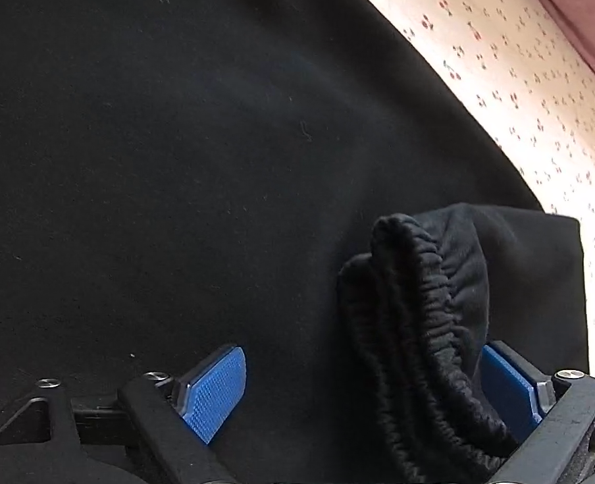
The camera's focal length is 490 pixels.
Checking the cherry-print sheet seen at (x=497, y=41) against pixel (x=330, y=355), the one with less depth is pixel (x=330, y=355).
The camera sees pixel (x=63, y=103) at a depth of 0.14 meters.
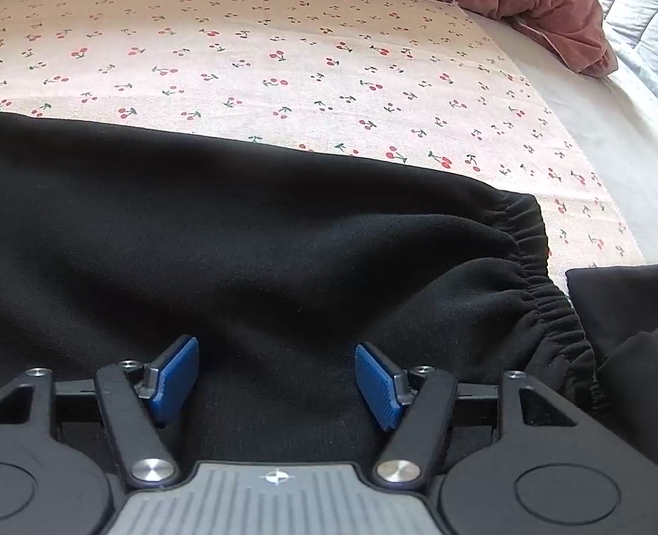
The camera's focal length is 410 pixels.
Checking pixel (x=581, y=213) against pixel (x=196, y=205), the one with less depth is pixel (x=196, y=205).
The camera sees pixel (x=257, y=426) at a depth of 0.13 meters.
